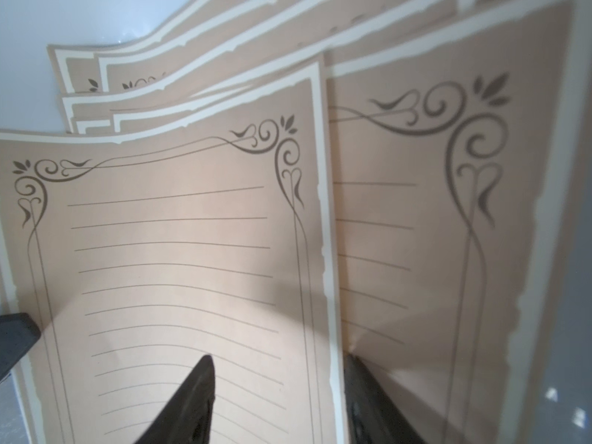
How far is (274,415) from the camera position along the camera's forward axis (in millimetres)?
120

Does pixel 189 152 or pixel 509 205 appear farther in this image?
pixel 189 152

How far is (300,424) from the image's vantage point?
0.112 m

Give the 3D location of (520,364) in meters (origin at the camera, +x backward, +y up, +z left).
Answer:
(-0.070, -0.035, -0.058)

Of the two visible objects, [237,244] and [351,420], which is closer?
[351,420]

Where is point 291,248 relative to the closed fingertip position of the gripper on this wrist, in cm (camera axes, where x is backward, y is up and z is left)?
(-0.3, 4.2, -0.5)

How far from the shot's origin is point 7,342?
11.2 centimetres

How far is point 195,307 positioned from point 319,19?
0.128 m

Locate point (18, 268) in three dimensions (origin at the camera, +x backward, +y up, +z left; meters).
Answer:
(-0.115, -0.022, 0.141)

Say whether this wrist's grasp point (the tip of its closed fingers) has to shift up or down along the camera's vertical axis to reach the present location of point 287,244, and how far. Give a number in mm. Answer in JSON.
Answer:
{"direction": "up", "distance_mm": 43}

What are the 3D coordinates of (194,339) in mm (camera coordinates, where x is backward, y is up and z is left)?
(-131, -60, 56)

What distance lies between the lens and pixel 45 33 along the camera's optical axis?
111mm

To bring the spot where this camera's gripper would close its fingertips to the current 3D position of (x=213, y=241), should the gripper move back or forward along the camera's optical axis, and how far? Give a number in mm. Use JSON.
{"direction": "forward", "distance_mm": 22}

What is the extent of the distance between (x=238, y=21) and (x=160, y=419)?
0.124 meters

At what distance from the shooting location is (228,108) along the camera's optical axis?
10.2 cm

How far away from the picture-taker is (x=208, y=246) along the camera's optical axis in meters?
0.119

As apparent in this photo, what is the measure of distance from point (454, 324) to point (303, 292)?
49mm

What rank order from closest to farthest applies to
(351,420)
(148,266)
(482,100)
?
1. (482,100)
2. (351,420)
3. (148,266)

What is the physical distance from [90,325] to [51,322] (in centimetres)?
1.8

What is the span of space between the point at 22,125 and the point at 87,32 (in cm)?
5.4

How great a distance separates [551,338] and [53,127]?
209mm

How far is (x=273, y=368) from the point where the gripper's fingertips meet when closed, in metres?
0.024

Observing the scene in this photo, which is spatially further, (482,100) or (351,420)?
(351,420)

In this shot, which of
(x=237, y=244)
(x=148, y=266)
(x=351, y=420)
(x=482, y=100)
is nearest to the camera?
(x=482, y=100)

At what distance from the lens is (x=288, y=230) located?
0.318 feet

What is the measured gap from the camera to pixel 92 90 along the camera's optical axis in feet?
0.395

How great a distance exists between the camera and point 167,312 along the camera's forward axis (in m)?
0.134
